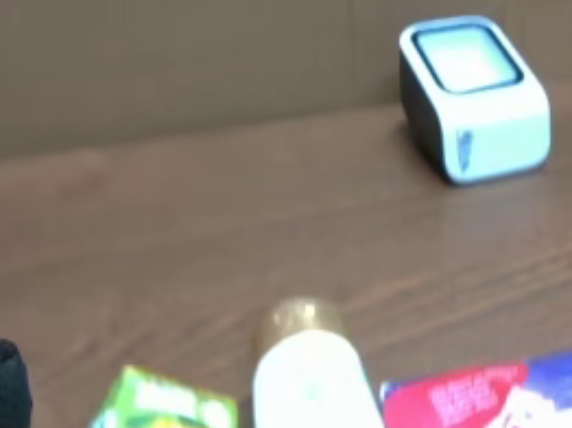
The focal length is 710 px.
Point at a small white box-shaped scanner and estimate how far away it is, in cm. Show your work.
Position in the image: (474, 97)
Edge pixels: (406, 111), (538, 82)
Size in pixels = √((538 - 406)² + (111 - 82)²) = 135 px
Real size ≈ 10.5 cm
Depth = focal length × real size / size in pixels = 710 × 10.5 / 135 = 55.2 cm
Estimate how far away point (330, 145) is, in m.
0.60
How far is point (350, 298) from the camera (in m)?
0.42
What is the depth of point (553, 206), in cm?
50.6
